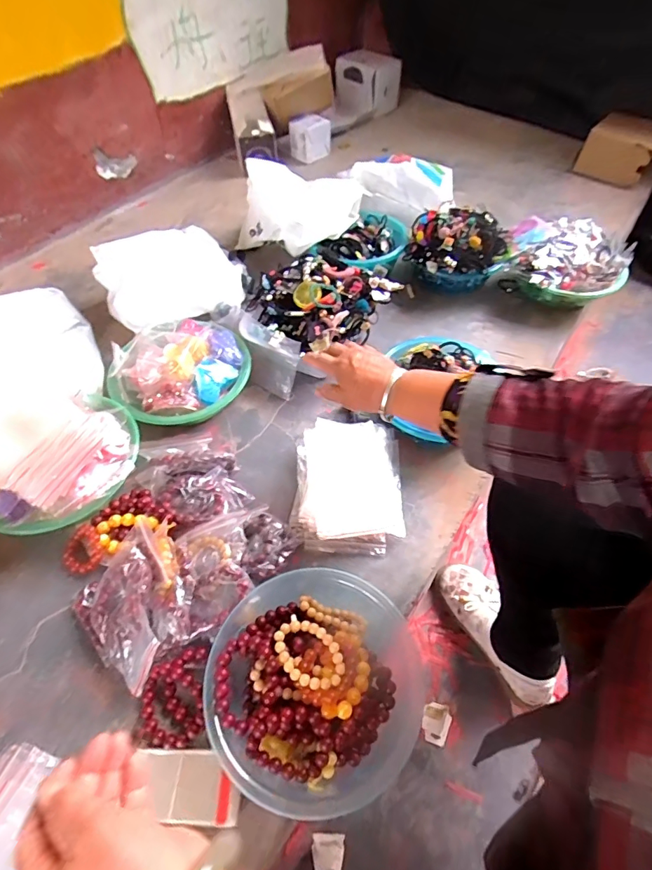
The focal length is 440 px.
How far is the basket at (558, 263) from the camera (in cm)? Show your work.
Opposite edges: (499, 280), (627, 280)
Real size ≈ 27.9 cm
Size in pixels = 627 - 499 = 128 px
Distance = focal length * real size / size in pixels = 440 * 27.9 / 128 = 95.9 cm
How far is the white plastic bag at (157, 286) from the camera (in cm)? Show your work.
Opposite edges: (106, 301), (241, 265)
Real size ≈ 29.7 cm
Size in pixels = sqrt((241 - 106)^2 + (301 - 265)^2) = 140 px
Distance = focal length * real size / size in pixels = 440 * 29.7 / 140 = 93.3 cm
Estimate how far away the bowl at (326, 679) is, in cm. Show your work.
Opposite edges: (313, 568), (313, 821)
Real size ≈ 29.0 cm
Size in pixels = 821 - 568 = 253 px
Distance = focal length * real size / size in pixels = 440 * 29.0 / 253 = 50.4 cm
